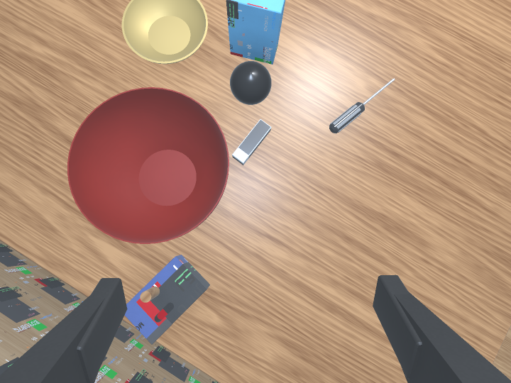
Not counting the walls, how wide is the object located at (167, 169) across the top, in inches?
6.9
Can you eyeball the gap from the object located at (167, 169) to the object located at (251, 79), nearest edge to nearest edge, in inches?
2.5
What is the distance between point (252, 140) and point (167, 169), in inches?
4.8
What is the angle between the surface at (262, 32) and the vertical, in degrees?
0
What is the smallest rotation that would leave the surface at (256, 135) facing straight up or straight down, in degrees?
0
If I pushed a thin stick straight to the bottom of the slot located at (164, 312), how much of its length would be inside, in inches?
0.5
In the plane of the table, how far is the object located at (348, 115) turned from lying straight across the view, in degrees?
40
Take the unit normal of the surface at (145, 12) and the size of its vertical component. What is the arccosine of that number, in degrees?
40
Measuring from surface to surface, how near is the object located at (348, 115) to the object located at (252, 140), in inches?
3.2
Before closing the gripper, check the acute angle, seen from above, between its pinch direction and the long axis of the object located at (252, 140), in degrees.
52
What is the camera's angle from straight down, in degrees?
8
